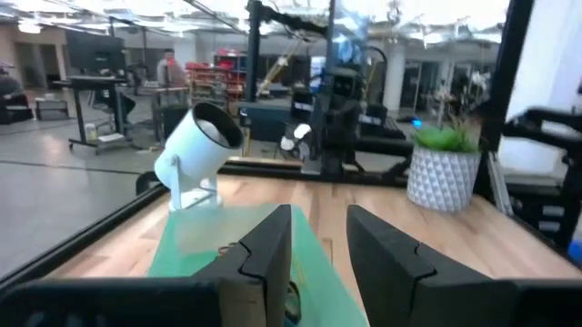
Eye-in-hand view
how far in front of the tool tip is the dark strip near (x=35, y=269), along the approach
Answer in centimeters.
19.3 centimeters
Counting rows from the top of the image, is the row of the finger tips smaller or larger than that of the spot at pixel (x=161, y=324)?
smaller
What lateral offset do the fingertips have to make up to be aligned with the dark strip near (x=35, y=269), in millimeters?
left by 326 millimeters
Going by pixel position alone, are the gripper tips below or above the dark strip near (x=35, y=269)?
above
